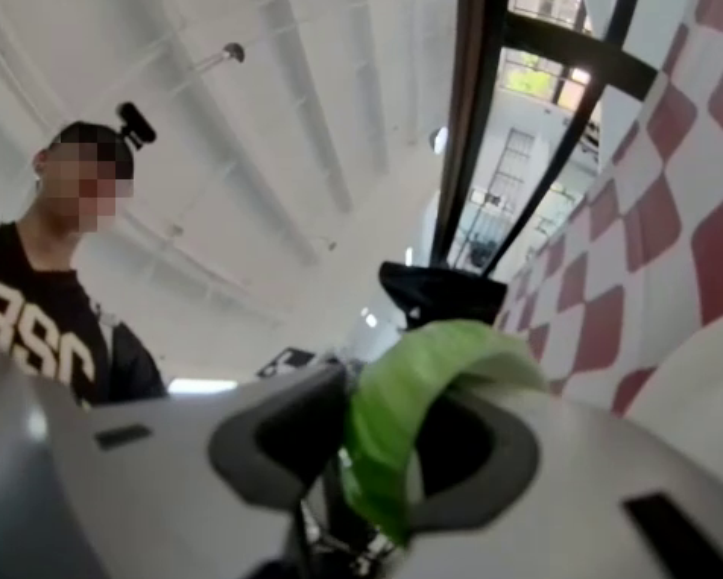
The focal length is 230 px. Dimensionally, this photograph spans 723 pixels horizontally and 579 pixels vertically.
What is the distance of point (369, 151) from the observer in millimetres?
4315

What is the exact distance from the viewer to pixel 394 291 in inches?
29.01

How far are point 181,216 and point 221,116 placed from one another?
121.0 centimetres

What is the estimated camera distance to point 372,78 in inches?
122.88

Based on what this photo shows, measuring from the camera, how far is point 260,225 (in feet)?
10.644

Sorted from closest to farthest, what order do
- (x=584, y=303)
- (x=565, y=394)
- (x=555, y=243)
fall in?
(x=565, y=394), (x=584, y=303), (x=555, y=243)

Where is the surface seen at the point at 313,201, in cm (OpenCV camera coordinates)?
(-91.2, -163.3, 402.5)

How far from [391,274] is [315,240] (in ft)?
12.820

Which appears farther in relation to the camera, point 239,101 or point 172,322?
point 172,322

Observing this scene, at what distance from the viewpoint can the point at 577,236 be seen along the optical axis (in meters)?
0.255

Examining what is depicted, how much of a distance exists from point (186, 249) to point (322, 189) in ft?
8.762

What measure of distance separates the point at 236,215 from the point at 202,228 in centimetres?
50.2

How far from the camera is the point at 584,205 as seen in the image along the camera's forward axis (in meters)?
0.254

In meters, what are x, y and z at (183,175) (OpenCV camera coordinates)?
(-1.995, -1.181, 1.972)

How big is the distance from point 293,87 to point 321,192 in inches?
75.68

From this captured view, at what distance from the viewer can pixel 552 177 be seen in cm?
34.9

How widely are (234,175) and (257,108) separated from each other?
36.40 inches

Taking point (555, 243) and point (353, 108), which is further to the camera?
point (353, 108)

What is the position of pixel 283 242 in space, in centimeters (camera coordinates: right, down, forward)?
(-136.9, -79.8, 381.8)

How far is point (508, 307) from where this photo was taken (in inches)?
19.53

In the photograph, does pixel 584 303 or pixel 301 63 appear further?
pixel 301 63

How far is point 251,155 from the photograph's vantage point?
2.363m

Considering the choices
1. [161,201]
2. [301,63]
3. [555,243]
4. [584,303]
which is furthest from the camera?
[301,63]
